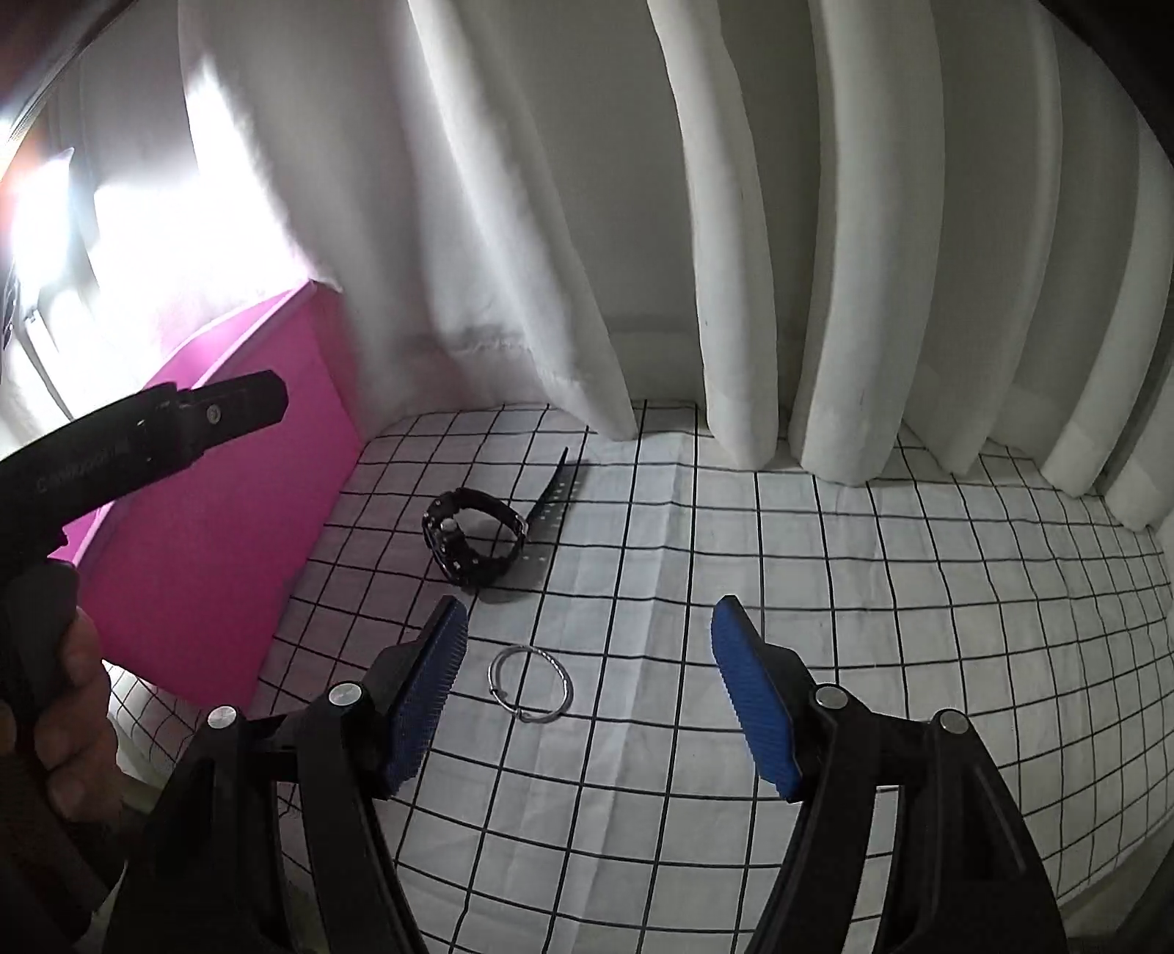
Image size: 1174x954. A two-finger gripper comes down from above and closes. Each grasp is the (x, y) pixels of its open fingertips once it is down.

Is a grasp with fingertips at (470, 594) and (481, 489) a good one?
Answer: Yes

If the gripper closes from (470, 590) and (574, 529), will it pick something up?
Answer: No

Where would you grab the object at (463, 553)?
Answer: [[429, 564], [529, 506]]

